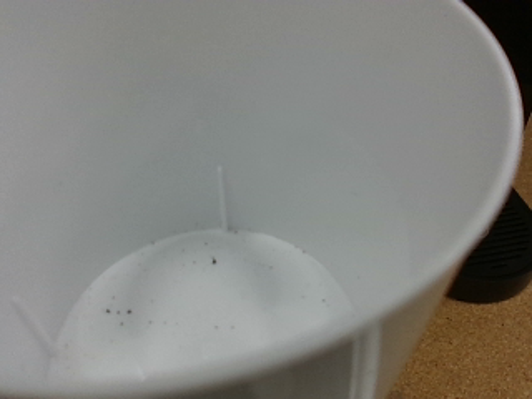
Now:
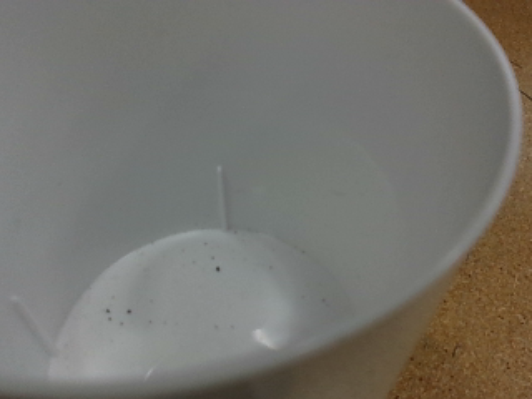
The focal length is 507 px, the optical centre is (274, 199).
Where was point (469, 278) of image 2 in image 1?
out of view
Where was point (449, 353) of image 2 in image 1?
out of view
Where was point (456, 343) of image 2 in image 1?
out of view
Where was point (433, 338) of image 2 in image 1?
out of view
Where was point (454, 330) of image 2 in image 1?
out of view
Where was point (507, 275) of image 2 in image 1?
out of view
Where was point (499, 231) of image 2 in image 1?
out of view
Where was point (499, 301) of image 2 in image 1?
out of view
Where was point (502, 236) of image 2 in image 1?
out of view
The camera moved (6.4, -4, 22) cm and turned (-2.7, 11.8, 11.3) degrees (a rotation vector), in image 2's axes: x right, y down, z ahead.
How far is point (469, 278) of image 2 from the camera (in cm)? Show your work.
Match in image 1: out of view, so can't triangulate
Depth by eye ≈ 26.0 cm
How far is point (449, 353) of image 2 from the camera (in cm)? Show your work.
Match in image 1: out of view, so can't triangulate
Depth by eye ≈ 23.1 cm
